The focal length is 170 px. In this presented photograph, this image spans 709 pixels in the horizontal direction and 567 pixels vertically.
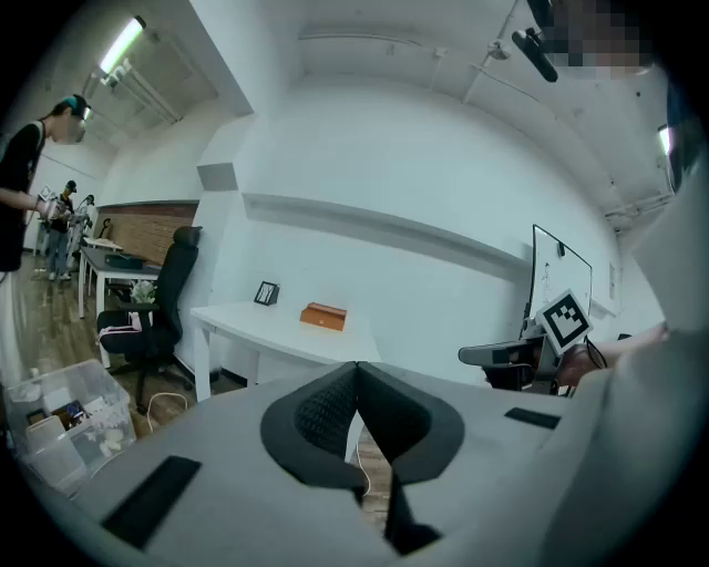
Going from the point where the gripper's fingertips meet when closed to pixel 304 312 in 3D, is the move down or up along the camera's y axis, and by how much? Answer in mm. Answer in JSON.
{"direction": "down", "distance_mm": 135}

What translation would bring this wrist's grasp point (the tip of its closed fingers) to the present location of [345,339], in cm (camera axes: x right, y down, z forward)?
(-6.3, 24.2, 72.6)

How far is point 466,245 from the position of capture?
1250 millimetres

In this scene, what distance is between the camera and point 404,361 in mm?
1259

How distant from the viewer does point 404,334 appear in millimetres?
1269

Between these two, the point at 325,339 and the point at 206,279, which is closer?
the point at 325,339

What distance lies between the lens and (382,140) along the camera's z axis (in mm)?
1169

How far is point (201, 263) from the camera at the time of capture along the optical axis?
1.12 meters

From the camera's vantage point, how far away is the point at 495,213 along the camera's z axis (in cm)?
112.9

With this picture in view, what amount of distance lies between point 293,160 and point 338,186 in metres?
0.51

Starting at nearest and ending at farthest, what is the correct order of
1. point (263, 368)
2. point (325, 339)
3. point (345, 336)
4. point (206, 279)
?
point (325, 339), point (345, 336), point (206, 279), point (263, 368)

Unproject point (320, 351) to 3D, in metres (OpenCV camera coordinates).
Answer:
(-0.135, 0.269, 0.613)

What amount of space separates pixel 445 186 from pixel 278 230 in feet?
4.70

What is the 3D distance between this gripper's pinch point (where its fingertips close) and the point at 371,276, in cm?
119.4

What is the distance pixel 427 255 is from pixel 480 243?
44.9 cm

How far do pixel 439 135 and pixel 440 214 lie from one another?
877 millimetres

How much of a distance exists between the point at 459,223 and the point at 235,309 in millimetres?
1632

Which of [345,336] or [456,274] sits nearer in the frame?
[345,336]

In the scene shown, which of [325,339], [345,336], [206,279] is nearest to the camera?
[325,339]

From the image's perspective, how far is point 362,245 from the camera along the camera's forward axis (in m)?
1.31

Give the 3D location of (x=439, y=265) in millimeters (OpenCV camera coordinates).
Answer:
(687, -141, 1290)

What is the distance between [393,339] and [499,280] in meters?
1.13

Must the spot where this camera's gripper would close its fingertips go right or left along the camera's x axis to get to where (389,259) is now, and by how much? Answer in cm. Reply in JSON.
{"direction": "right", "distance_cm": 25.8}

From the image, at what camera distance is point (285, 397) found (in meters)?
0.07

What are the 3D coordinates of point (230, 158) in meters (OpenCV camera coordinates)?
(-0.980, -0.972, 0.955)

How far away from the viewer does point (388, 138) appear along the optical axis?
1169 mm
